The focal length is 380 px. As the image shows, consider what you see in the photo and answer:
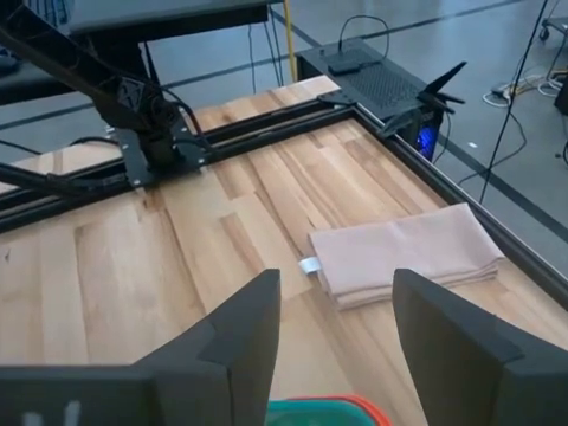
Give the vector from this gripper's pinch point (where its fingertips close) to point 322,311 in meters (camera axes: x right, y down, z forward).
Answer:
(0.030, 0.101, 0.357)

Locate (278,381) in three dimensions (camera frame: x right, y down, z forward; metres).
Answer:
(-0.005, 0.181, 0.410)

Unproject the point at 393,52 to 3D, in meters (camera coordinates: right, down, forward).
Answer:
(0.830, -1.213, 2.847)

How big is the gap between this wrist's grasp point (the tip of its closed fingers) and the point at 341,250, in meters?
0.403

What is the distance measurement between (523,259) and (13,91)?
0.991 m

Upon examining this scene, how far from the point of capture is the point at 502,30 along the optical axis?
2.995 meters

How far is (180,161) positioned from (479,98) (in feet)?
7.489

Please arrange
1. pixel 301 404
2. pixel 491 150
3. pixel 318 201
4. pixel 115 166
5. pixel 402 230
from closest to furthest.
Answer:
1. pixel 301 404
2. pixel 402 230
3. pixel 318 201
4. pixel 115 166
5. pixel 491 150

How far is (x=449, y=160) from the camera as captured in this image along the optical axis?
195.1cm

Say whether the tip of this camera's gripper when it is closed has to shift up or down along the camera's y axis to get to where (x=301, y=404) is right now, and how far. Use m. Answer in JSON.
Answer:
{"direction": "down", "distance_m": 0.132}

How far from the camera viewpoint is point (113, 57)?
84.4 centimetres

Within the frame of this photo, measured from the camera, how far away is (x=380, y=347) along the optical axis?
16.80 inches

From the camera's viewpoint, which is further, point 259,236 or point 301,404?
point 259,236

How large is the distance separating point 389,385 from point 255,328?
382mm

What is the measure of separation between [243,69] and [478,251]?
2.541m

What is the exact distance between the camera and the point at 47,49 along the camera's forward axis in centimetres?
41.0

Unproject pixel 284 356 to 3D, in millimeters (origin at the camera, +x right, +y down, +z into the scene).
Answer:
(1, 162, 430)

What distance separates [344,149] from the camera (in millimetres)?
686

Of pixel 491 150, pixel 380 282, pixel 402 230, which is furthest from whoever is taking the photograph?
pixel 491 150

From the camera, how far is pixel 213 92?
2527 millimetres

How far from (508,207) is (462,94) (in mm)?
1025

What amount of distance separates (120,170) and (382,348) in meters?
0.516

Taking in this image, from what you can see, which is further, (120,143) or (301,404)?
(120,143)

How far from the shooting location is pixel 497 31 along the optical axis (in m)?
2.984

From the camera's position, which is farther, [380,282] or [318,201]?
[318,201]

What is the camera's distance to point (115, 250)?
1.836 ft

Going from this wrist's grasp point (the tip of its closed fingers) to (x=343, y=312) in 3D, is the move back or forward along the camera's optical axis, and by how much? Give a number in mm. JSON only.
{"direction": "forward", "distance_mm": 353}
